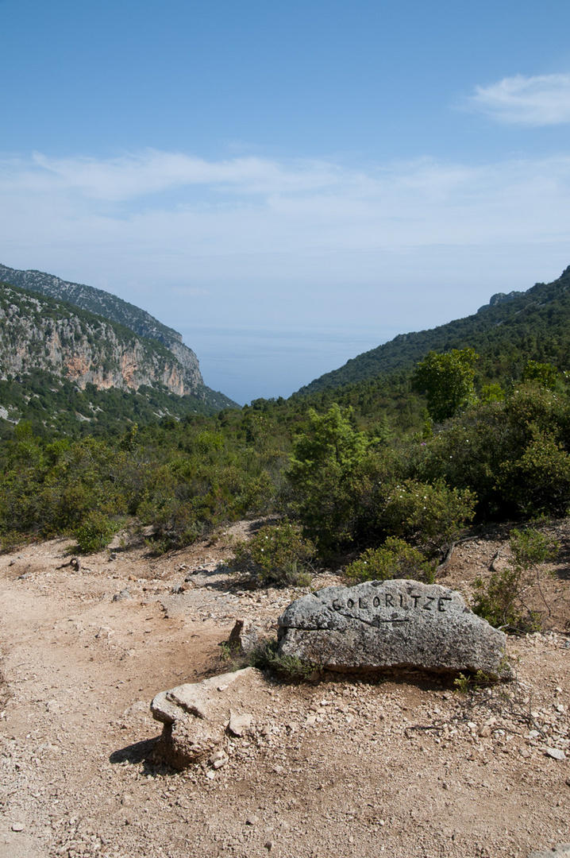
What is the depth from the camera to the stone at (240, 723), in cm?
456.2
